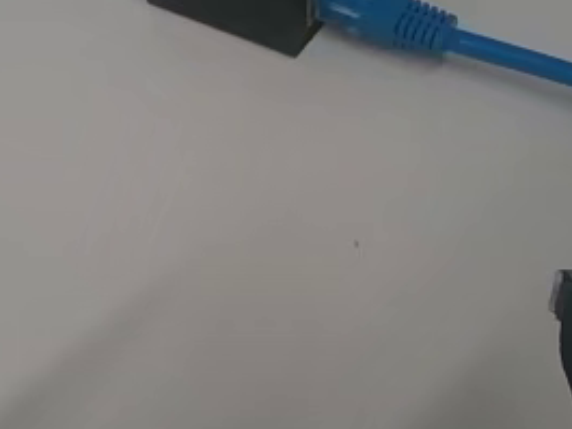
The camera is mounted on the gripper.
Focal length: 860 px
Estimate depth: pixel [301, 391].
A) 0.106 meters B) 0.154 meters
B
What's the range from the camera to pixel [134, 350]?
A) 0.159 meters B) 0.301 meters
A
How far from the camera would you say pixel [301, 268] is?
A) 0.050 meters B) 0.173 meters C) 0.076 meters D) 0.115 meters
B
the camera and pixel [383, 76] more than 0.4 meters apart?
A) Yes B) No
B
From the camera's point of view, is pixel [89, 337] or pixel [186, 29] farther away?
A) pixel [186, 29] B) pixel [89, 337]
A
